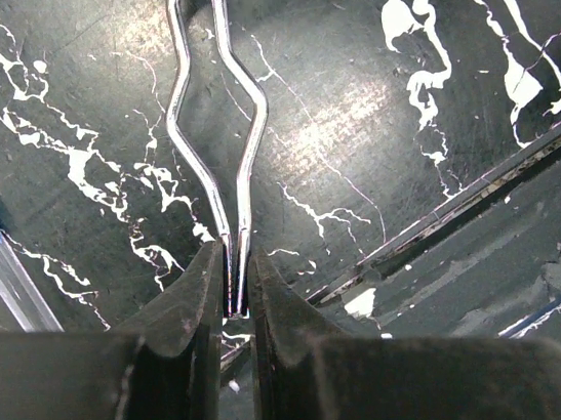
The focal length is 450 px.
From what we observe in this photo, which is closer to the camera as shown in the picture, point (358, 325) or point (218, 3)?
point (218, 3)

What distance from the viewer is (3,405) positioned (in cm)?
2.9

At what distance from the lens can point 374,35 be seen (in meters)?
0.179

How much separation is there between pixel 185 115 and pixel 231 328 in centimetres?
9.7

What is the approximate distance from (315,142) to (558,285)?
0.140 metres

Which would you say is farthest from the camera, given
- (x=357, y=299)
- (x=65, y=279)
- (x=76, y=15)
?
(x=357, y=299)

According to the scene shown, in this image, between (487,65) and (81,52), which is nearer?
(81,52)

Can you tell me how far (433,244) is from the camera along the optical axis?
0.210 m

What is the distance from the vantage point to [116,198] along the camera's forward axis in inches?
7.00

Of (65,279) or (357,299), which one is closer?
(65,279)

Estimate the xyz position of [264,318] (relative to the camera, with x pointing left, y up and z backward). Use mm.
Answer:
(3, -21, -87)

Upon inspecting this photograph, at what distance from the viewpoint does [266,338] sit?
7.6 cm

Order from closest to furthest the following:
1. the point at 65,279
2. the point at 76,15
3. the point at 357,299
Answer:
1. the point at 76,15
2. the point at 65,279
3. the point at 357,299

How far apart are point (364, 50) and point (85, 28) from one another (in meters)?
0.109

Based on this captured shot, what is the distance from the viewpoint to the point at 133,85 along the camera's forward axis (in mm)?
168

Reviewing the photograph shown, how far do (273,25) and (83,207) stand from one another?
0.106m

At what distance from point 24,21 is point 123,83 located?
0.042m

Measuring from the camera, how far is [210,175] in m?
0.181

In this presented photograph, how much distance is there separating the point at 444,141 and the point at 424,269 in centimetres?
6.0

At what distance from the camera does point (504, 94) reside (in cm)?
19.5

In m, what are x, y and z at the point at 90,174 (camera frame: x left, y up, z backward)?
(0.077, 0.014, -0.174)

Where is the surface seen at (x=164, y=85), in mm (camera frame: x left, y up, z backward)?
(46, 49, -170)

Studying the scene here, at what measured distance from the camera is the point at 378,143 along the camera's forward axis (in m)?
0.191
